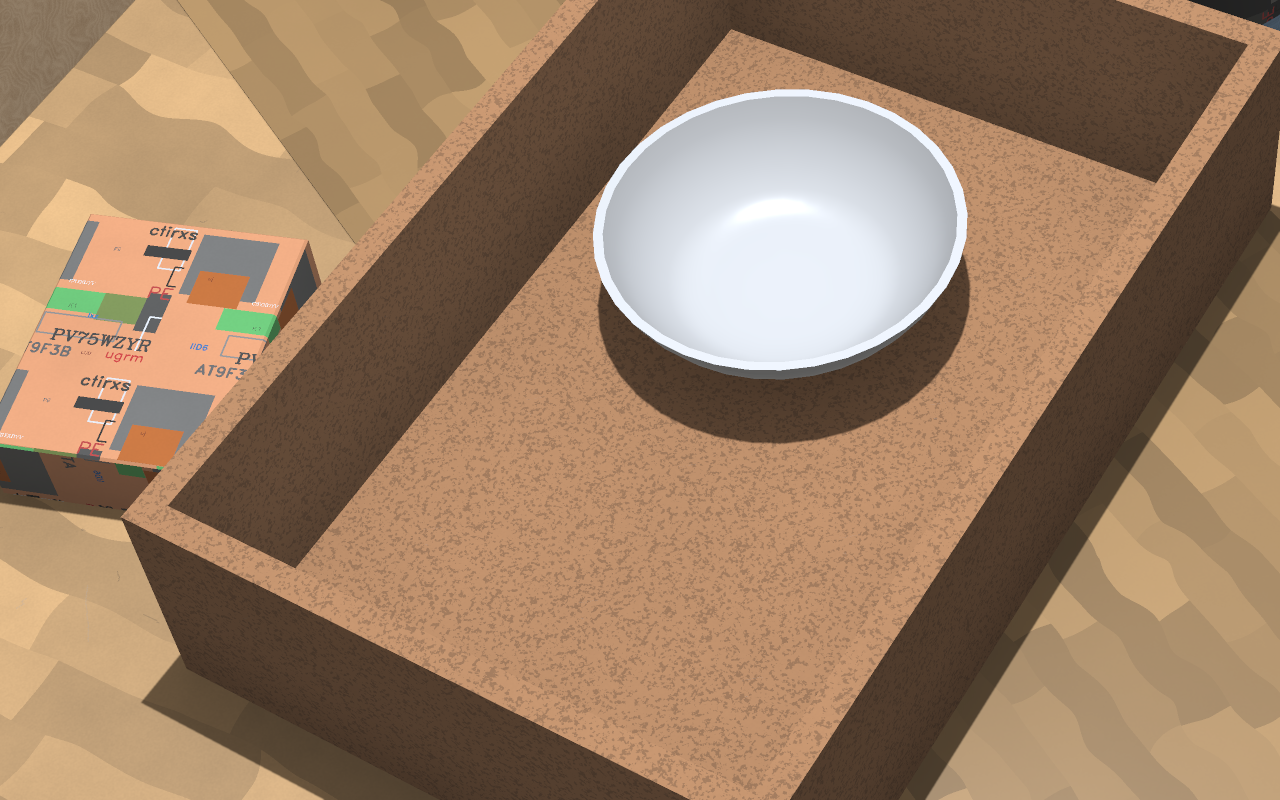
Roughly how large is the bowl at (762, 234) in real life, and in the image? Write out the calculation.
Actual size: about 11.2 cm
Edge pixels: (593, 234), (965, 234)
Size in the image = 965 - 593 = 372 px
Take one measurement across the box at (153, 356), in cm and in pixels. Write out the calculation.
Actual size: about 9.7 cm
Edge pixels: (83, 503), (215, 229)
Size in the image = sqrt((215 - 83)^2 + (503 - 229)^2) = 304 px
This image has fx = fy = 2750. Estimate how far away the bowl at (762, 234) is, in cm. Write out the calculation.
Distance from the camera = focal length * actual size / size in the image = 2750 * 11.2 / 372 = 82.8 cm
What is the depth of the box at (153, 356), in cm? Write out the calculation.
Distance from the camera = focal length * actual size / size in the image = 2750 * 9.7 / 304 = 87.7 cm
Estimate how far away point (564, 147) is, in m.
0.854
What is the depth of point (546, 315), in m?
0.857
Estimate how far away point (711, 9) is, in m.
0.907
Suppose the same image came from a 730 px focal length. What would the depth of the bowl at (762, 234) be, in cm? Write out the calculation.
Distance from the camera = focal length * actual size / size in the image = 730 * 11.2 / 372 = 22.0 cm
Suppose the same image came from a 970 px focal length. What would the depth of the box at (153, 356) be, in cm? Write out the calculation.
Distance from the camera = focal length * actual size / size in the image = 970 * 9.7 / 304 = 31.0 cm
